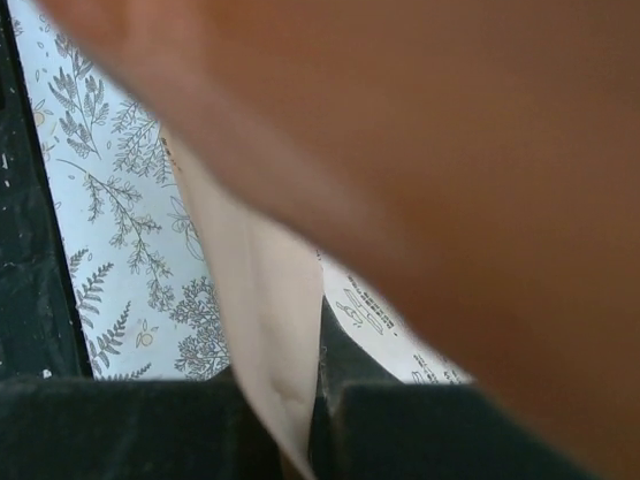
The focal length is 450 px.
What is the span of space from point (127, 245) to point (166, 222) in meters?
0.03

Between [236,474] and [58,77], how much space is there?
0.36 metres

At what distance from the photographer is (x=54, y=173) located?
307mm

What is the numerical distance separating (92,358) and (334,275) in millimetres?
168

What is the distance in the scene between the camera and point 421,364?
1.008 feet

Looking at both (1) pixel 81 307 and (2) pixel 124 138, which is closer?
(1) pixel 81 307

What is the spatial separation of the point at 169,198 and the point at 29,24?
16.9cm

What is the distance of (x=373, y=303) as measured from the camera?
31.4cm

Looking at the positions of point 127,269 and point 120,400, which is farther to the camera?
point 127,269

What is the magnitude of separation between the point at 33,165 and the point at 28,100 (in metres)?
0.05

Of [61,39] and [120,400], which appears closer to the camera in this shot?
[120,400]

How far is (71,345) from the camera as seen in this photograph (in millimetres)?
292

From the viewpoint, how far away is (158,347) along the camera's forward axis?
0.29m

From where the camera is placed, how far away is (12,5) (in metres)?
0.33

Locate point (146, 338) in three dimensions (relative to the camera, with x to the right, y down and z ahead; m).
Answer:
(-0.114, 0.065, 0.294)

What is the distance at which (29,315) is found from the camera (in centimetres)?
29.3

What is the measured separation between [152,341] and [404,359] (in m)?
0.17

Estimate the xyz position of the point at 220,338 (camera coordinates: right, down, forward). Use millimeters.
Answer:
(-66, 66, 298)

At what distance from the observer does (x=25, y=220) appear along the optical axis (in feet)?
1.00

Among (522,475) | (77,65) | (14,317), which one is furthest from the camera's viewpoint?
(77,65)

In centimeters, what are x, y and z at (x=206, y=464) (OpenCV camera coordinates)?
(-0.8, 1.6, 3.2)

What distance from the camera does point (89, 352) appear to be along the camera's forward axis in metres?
0.29

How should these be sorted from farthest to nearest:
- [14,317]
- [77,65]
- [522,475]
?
[77,65]
[14,317]
[522,475]
